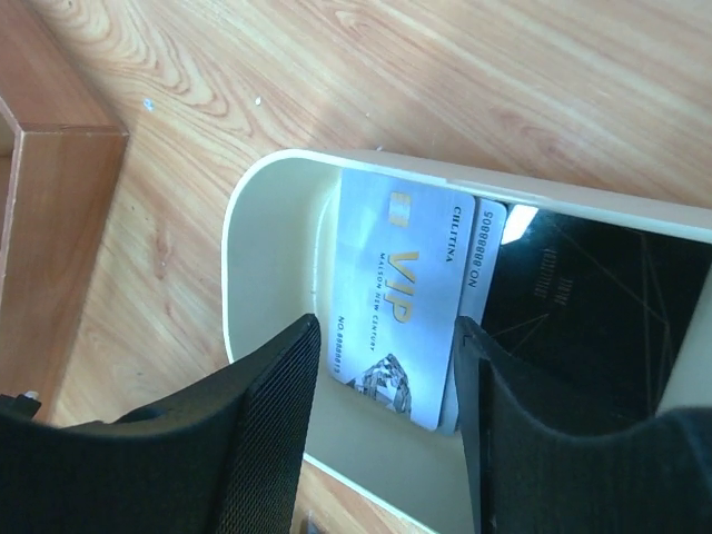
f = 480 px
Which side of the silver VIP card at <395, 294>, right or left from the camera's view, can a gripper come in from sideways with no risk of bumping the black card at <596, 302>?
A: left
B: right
A
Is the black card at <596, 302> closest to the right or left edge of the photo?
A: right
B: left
A
